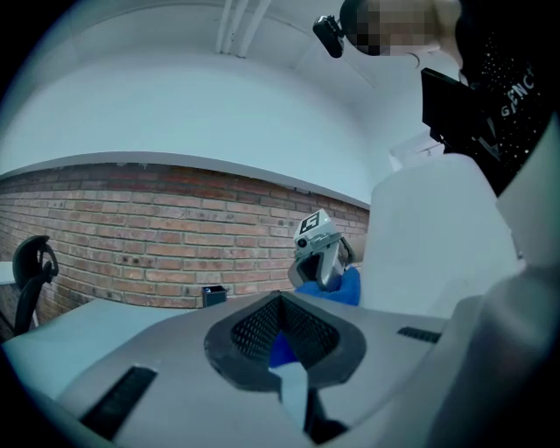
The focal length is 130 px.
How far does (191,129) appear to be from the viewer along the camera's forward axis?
50.0cm

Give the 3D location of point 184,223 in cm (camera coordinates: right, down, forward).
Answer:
(-45.8, -0.7, 55.6)

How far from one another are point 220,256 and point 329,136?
1.269 metres

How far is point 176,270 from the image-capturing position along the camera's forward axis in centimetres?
50.3

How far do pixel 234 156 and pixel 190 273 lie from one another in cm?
59.9

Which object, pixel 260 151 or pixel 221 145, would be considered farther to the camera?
pixel 260 151

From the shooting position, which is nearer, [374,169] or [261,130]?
[261,130]

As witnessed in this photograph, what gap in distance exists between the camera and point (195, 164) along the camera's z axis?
1.825 feet

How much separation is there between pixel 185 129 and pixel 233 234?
59.9 centimetres

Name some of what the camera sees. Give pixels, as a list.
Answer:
- cloth [343, 288]

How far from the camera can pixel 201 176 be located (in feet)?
2.047

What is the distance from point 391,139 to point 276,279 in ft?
6.513

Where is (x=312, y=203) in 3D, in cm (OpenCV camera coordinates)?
(24.4, -15.8, 94.2)

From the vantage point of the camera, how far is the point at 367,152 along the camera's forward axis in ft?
4.501

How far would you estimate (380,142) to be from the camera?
1.272 m

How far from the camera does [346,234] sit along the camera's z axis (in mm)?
1069

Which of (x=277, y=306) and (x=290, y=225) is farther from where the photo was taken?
(x=290, y=225)

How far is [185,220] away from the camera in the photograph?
0.561 m
